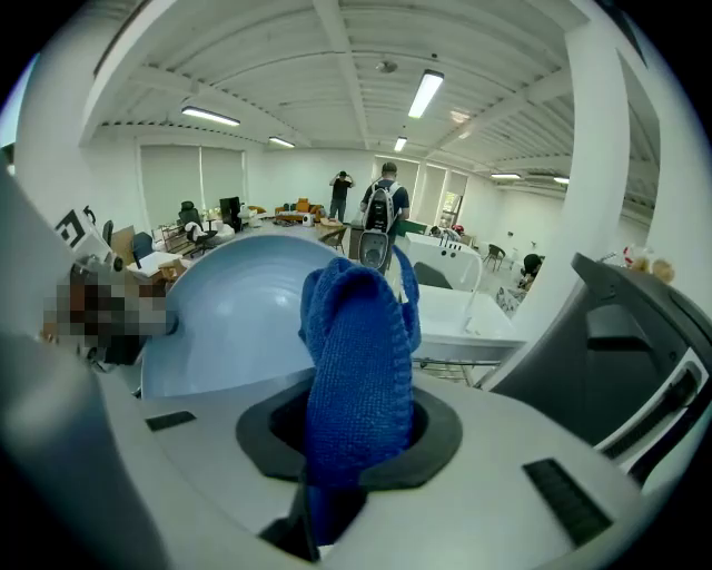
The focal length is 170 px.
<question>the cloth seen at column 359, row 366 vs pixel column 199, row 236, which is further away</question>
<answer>pixel column 199, row 236</answer>
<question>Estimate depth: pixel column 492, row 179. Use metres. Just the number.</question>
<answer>4.11</answer>
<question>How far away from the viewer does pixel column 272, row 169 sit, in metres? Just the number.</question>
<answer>4.54</answer>
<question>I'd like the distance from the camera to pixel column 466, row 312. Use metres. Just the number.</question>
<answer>0.67</answer>
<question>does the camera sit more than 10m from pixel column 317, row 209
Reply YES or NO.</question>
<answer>NO.</answer>
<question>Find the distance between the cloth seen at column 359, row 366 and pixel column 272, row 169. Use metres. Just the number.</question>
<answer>6.36</answer>
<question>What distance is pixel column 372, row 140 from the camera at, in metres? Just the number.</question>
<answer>3.75</answer>
